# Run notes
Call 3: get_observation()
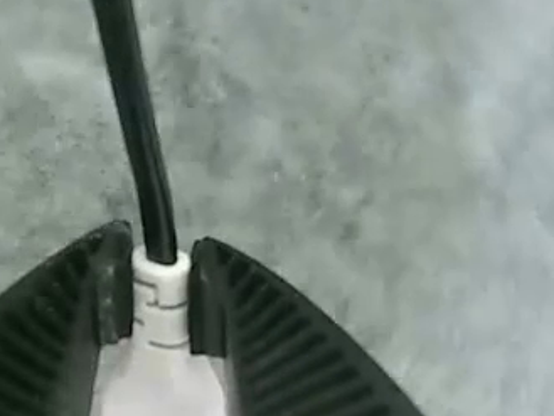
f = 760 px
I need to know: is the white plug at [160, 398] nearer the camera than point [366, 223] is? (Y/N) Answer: Y
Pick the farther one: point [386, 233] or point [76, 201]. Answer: point [386, 233]
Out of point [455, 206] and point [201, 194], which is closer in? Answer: point [201, 194]
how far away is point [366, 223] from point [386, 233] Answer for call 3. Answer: about 7 millimeters
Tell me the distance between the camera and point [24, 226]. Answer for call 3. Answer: about 136 millimeters
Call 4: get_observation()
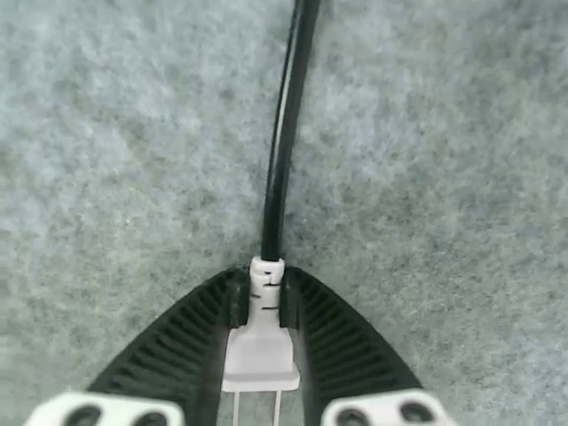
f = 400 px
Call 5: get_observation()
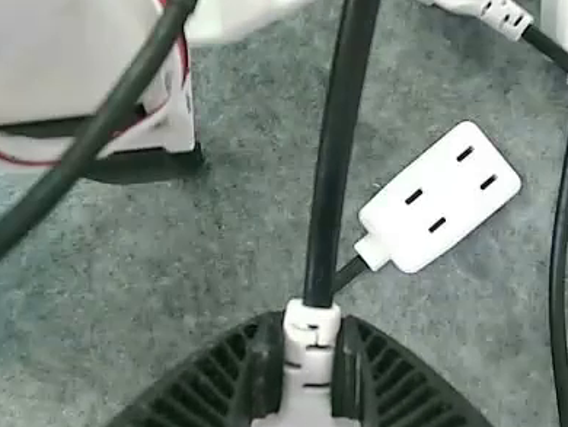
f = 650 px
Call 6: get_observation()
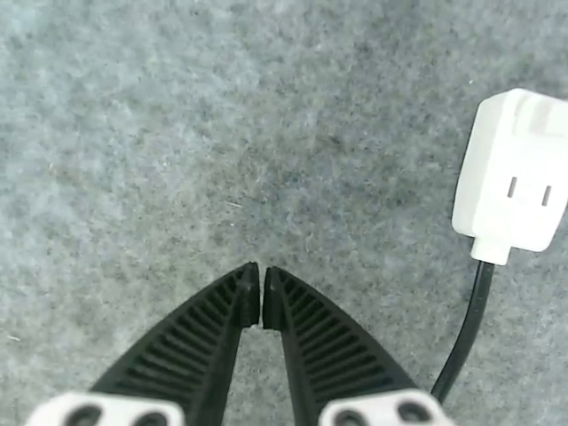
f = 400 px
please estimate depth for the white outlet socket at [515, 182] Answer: about 129 millimeters
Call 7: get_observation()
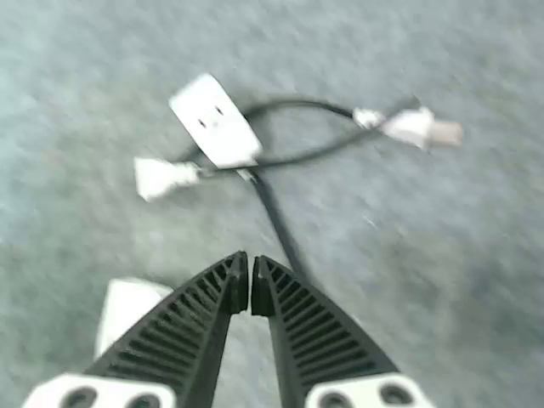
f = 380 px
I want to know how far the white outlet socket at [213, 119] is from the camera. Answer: about 214 millimeters
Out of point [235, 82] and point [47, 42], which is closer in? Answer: point [235, 82]
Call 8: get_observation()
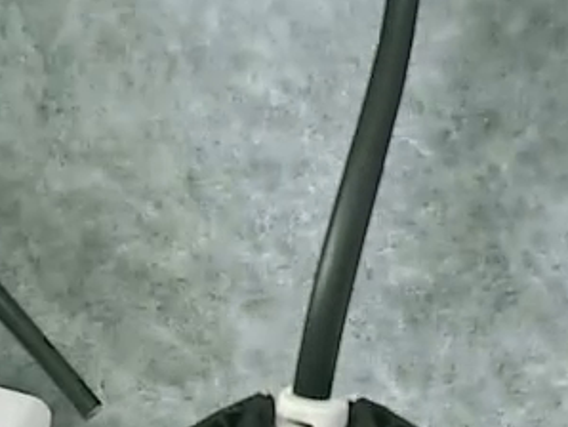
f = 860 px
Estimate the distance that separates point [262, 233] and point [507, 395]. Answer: about 63 millimeters
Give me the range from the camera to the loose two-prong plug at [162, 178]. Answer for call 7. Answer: about 220 millimeters
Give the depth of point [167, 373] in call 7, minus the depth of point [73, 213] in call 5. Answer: -156 millimeters
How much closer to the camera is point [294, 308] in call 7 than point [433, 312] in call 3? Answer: 94 millimeters
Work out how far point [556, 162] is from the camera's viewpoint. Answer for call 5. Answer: about 228 millimeters
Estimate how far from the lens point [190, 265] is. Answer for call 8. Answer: about 181 millimeters
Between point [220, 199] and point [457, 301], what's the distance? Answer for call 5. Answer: about 91 millimeters
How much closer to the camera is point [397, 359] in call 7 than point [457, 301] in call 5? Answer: 45 millimeters
